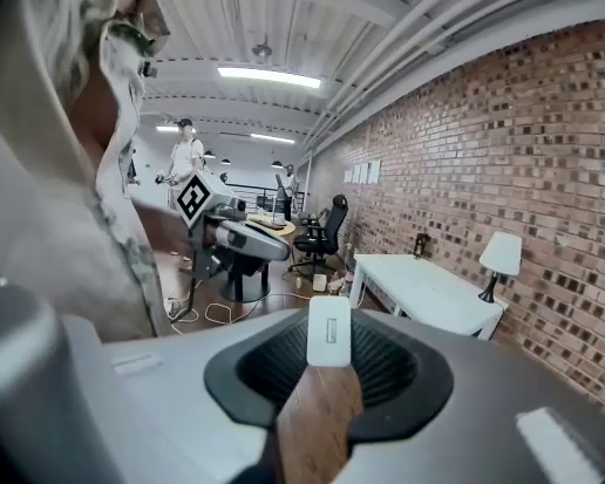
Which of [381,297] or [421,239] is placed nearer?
[421,239]

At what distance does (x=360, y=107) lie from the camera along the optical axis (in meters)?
2.26

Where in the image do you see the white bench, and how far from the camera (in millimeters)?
(422, 286), 775 millimeters

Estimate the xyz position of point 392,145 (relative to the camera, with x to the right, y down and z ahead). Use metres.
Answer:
(0.943, -1.032, 1.570)

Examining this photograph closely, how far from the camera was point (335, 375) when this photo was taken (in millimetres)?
1028

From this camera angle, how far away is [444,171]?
959mm

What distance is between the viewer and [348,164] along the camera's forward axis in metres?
2.74

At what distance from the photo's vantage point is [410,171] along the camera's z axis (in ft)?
4.33

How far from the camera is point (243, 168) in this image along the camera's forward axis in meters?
4.83

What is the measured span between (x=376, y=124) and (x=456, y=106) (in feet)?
4.07

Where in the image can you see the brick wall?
[563,140]

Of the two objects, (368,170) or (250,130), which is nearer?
(368,170)

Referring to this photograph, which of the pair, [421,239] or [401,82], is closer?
[421,239]

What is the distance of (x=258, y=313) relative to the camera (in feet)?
5.25

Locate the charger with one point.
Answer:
(332, 332)

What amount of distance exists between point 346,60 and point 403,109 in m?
1.08

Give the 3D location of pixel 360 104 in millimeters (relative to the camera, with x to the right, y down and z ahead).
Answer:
(855, -2165, 2204)

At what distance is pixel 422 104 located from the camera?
3.524 feet

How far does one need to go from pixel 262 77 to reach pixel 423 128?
1.81 m

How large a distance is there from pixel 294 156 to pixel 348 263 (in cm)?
372.1
